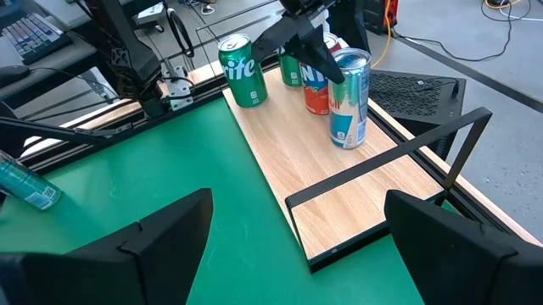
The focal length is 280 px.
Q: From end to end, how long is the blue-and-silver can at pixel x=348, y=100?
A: 142 mm
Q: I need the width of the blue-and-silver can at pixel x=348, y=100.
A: 49 mm
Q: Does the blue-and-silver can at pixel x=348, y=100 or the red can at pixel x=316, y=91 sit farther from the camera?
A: The red can
